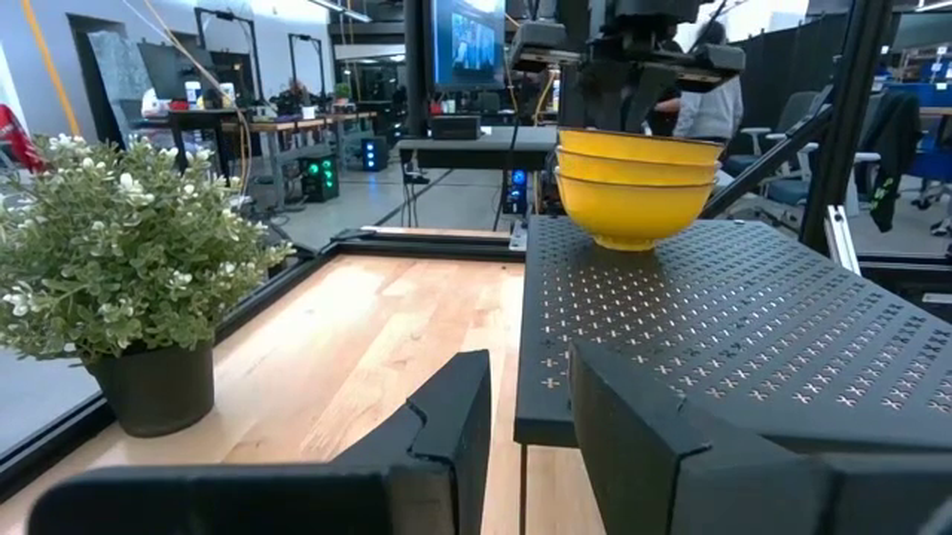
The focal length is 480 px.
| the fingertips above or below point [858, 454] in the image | Above. |
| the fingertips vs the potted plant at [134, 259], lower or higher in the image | Lower. |
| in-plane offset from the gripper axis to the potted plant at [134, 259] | Left by 22.1cm and down by 3.6cm. |
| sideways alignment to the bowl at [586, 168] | Right by 6.2cm. |
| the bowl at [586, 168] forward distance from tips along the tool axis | 23.6cm. |
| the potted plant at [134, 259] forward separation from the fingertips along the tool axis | 17.8cm. |
